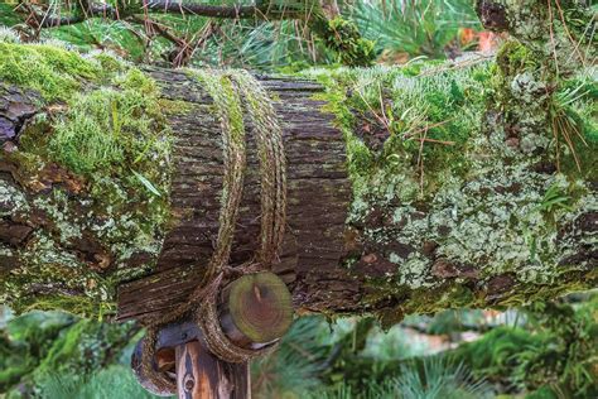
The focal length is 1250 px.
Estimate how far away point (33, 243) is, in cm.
98.0
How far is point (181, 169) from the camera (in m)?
1.018
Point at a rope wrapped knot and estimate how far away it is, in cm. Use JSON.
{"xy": [232, 188], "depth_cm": 102.7}
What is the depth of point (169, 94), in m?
1.050
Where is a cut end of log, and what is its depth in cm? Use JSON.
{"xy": [260, 306], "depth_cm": 104.4}
